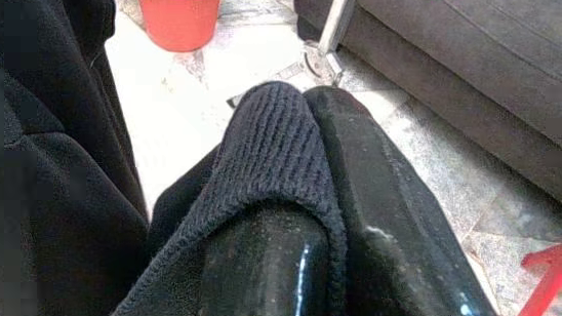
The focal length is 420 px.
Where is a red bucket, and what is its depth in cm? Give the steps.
Pixel: (179, 17)
Edge pixels: (144, 21), (217, 7)
Span in the image = √((217 - 144)² + (21 - 7)²) = 74 px
True span ≈ 18.3 cm
Distance from the camera = focal length · true span / span in the image = 420 · 18.3 / 74 = 103.9 cm
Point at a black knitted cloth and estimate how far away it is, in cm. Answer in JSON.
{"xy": [271, 154], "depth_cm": 6.4}
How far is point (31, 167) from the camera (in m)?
0.12
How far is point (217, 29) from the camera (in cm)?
112.7
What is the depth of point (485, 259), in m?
0.80
